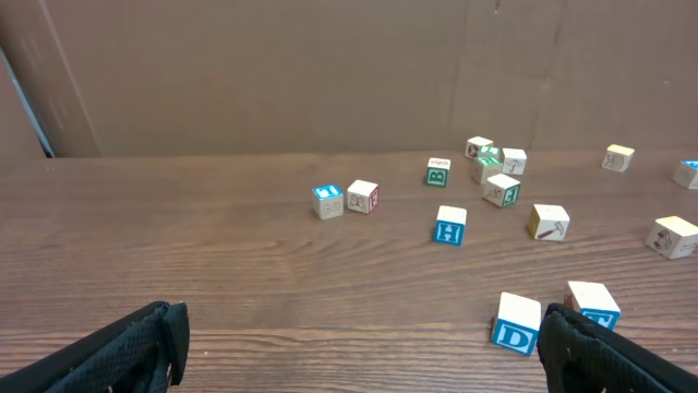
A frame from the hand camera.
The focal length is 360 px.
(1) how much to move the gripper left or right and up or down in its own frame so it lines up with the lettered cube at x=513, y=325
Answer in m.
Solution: 0.122 m to the right and 0.129 m down
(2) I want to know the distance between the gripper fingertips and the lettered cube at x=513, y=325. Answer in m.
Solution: 0.216 m
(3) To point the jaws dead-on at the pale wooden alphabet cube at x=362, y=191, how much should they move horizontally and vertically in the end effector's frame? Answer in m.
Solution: 0.015 m to the right and 0.115 m down
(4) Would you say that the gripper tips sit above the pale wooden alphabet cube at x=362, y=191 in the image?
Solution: no
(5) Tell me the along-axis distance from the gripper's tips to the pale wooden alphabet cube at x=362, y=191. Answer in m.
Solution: 0.328 m
